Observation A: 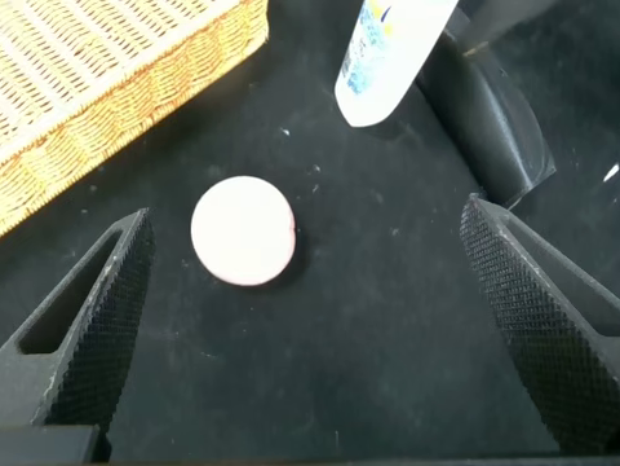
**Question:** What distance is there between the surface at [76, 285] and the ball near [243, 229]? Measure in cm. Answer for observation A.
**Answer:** 16.9

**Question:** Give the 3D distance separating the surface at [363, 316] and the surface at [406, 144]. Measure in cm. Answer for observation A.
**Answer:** 13.8

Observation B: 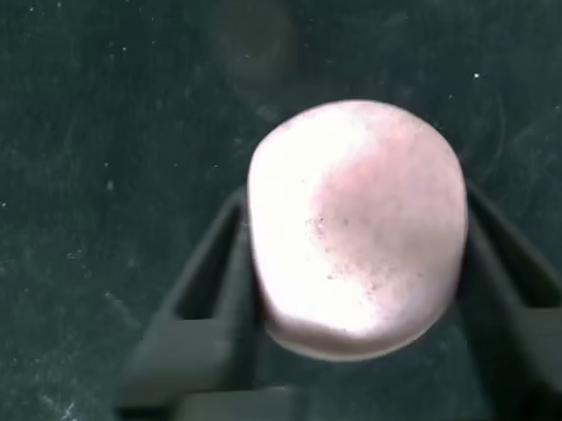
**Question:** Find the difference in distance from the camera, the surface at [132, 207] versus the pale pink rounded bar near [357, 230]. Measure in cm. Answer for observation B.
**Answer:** 5.9

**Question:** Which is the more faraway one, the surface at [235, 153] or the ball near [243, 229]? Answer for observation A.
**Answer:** surface at [235, 153]

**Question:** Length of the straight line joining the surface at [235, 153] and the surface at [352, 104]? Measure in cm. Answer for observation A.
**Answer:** 9.4

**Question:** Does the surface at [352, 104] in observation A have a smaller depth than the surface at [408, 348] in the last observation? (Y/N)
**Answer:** N.

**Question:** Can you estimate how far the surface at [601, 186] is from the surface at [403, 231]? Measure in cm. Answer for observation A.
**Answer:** 17.2

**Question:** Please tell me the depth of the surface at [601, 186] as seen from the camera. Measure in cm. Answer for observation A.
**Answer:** 34.9

